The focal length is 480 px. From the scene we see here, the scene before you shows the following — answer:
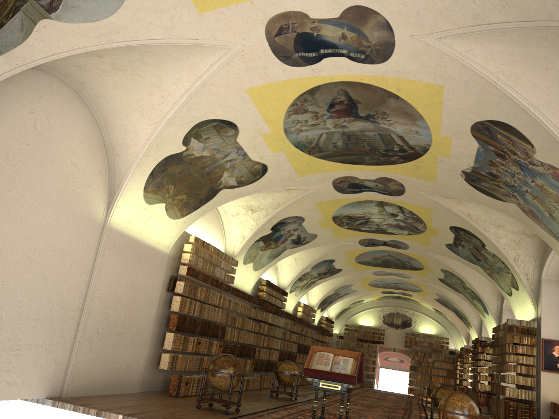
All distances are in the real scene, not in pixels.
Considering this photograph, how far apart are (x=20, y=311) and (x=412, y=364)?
35699 mm

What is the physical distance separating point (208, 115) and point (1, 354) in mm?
6598

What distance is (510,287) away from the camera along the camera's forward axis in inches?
704

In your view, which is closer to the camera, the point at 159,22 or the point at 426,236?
the point at 159,22

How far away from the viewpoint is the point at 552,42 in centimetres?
751

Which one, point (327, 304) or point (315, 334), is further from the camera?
point (327, 304)

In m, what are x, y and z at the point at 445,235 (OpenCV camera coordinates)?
(6.51, 0.66, 19.01)

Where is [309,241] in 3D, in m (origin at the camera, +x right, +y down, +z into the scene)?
(1.37, 1.03, 22.29)

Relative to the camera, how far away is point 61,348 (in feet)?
35.4

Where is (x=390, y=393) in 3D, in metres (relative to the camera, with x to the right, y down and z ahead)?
(8.16, 12.84, 35.71)

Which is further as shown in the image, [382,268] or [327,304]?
[327,304]

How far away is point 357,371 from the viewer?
1151 centimetres

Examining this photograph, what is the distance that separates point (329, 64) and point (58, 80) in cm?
566

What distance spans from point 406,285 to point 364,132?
75.3 feet

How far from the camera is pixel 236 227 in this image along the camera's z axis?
18750mm

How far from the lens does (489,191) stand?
42.3 feet

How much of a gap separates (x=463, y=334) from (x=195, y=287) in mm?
28873

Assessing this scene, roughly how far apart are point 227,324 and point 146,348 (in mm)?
4663

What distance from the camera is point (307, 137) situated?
13.2m

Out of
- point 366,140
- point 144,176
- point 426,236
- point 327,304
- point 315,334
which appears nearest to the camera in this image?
point 144,176

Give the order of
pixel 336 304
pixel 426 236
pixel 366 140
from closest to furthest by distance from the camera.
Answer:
pixel 366 140 → pixel 426 236 → pixel 336 304

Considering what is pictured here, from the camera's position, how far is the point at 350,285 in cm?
3394

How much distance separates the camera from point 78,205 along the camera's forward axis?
36.1 ft
